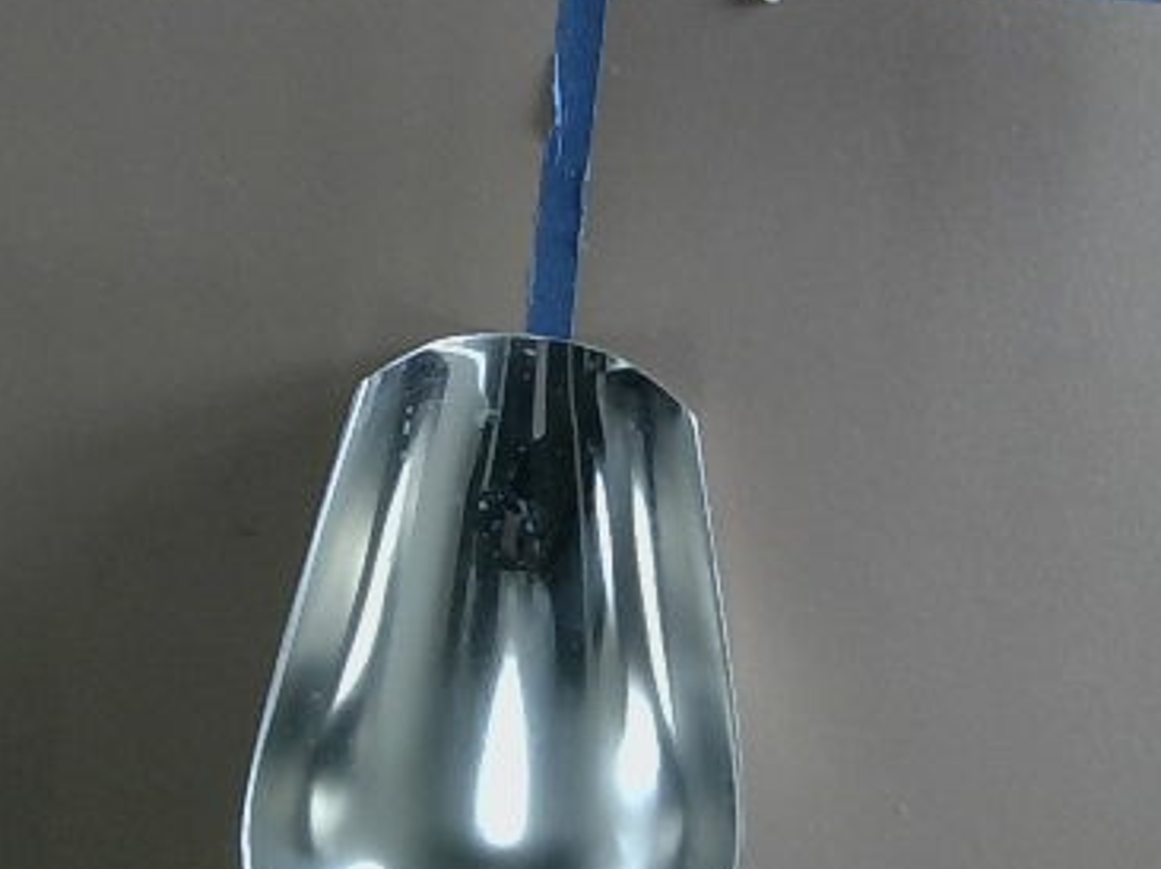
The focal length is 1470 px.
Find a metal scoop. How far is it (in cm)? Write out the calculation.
Position in the image: (496, 765)
Opposite edges: (255, 765), (734, 765)
Size in pixels = 734 − 255 = 479 px
Physical size ≈ 9.6 cm
Depth = focal length × physical size ÷ size in pixels = 1470 × 9.6 ÷ 479 = 29.5 cm
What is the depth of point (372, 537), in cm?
30.1
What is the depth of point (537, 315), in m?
0.32
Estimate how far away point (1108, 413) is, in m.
0.32
